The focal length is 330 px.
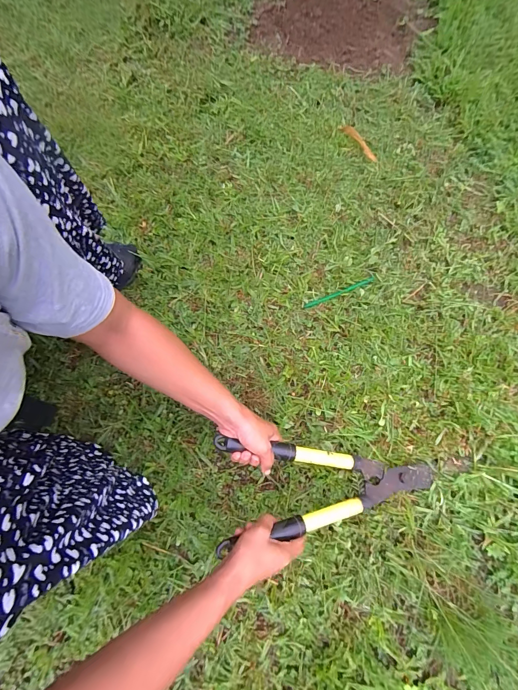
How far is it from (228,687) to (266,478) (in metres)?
0.301

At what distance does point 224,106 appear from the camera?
3.062 feet

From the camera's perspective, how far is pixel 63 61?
1.062 meters

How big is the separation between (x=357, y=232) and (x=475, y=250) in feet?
0.898

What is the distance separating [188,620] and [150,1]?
162.4cm

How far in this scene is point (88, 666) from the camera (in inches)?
12.66

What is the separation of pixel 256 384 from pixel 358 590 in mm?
390

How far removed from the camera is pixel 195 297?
72.4cm

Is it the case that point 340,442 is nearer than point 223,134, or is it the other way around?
point 340,442

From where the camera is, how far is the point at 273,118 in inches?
35.72

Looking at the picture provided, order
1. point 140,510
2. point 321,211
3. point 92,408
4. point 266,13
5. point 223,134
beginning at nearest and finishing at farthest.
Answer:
point 140,510 < point 92,408 < point 321,211 < point 223,134 < point 266,13

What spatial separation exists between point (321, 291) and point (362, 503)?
1.428 feet

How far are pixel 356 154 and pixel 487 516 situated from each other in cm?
86.6

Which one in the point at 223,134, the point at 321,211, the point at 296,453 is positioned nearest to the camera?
the point at 296,453

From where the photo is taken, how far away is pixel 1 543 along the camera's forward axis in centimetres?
26.6

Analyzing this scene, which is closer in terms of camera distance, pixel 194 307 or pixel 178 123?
pixel 194 307

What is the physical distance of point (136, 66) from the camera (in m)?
1.019

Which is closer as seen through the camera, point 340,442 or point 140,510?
point 140,510

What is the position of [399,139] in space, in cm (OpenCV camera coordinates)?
(38.2, -55.8, 88.6)

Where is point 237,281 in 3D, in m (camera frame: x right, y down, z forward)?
(-0.050, -0.145, 0.745)

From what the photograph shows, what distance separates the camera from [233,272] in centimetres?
74.9

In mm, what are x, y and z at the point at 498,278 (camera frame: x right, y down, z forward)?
(546, -152, 746)

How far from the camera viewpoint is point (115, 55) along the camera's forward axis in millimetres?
1044
